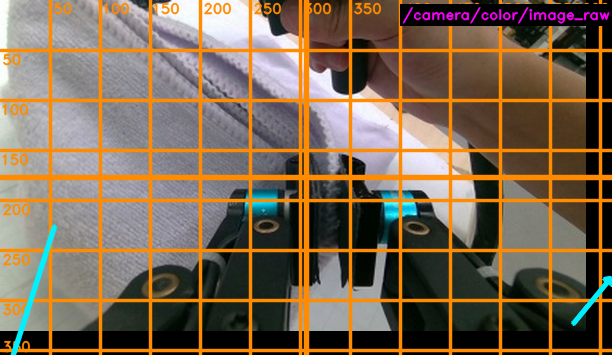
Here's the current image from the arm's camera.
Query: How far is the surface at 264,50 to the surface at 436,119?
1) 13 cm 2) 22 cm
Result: 2)
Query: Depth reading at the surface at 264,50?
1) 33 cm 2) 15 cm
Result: 1)
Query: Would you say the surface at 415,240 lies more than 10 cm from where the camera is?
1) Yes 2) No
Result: 2)
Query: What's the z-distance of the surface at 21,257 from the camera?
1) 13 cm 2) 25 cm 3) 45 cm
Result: 1)
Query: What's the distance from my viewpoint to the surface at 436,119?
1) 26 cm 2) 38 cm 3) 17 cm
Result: 3)
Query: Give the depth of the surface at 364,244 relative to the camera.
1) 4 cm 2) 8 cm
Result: 2)
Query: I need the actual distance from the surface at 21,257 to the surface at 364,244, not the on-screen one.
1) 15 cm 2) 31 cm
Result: 1)
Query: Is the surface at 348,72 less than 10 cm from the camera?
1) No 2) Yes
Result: 1)
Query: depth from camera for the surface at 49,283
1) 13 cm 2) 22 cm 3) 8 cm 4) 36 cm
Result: 1)
